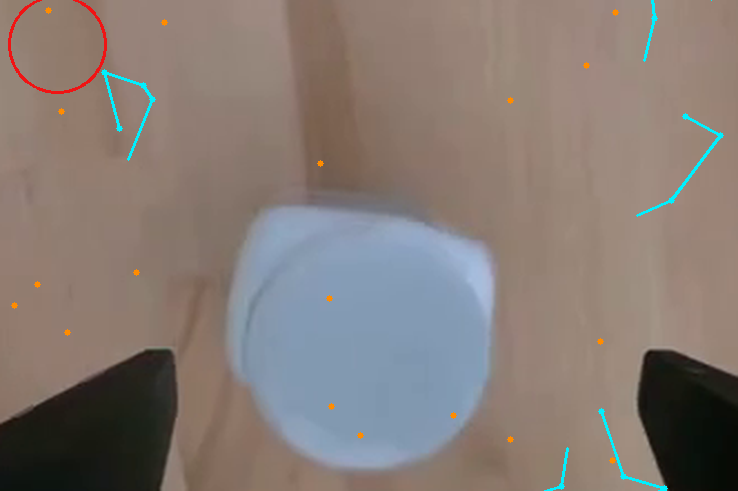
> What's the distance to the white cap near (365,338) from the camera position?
4.3 in
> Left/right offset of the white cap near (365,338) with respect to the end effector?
left by 0.3 in
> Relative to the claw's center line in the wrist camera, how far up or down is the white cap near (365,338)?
up by 0.2 in
